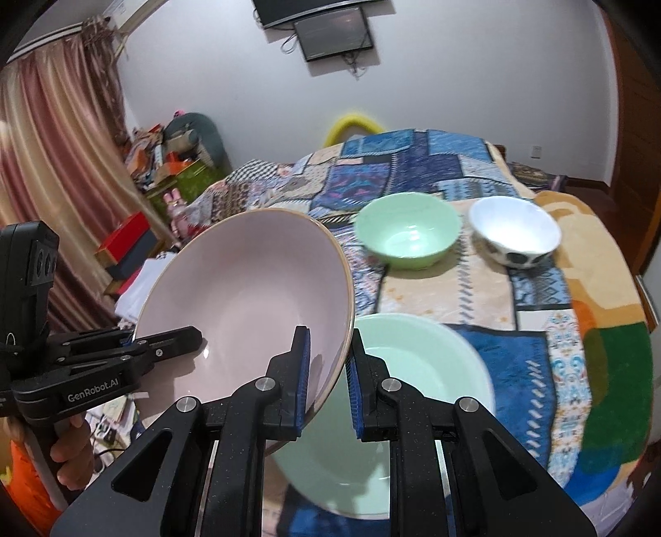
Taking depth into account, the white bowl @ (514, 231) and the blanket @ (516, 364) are 22.1 centimetres apart.
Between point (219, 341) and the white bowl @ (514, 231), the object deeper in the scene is the white bowl @ (514, 231).
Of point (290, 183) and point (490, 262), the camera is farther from point (290, 183).
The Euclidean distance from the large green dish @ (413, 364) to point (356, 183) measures 60.6 centimetres.
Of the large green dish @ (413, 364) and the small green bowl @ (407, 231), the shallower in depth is the large green dish.
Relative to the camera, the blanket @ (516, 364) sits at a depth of 19.0 centimetres.
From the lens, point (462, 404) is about 6.4 centimetres away.
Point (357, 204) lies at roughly 60.3 centimetres from the camera.
